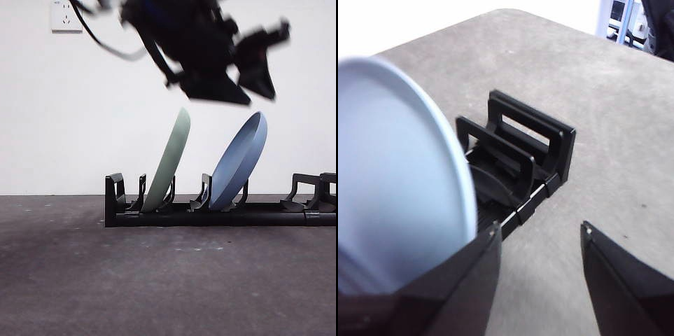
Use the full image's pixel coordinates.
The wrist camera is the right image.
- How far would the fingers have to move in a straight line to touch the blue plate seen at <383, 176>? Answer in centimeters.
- 16 cm
